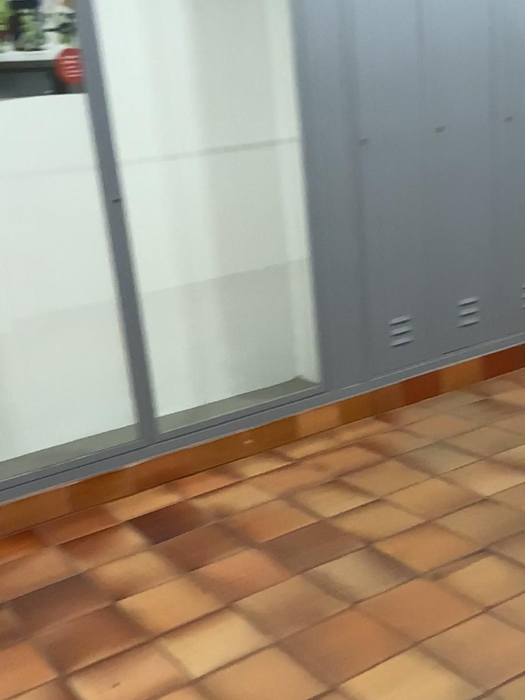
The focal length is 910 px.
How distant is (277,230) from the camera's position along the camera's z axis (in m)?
4.03

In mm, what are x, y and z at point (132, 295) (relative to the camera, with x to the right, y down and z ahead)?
(-509, -212, 3578)

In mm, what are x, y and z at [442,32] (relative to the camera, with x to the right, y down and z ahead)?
(750, -1323, 3898)

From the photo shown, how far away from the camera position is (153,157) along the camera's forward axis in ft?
12.1

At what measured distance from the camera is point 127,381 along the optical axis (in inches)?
142

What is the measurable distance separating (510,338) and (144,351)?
6.03 ft

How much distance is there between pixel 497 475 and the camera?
126 inches

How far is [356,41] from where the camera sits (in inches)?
145

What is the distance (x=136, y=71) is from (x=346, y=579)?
2125mm

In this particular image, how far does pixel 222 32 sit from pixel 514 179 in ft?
4.99

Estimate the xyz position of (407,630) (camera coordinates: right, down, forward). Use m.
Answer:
(0.38, 0.73, 2.34)

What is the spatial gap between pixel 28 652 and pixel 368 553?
1.03m

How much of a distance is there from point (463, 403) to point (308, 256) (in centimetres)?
95

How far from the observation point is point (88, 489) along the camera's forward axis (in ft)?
11.2

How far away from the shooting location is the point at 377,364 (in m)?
4.05

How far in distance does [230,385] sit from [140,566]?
51.3 inches

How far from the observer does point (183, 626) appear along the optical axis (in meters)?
2.47

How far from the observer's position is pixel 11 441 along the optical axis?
11.7 ft
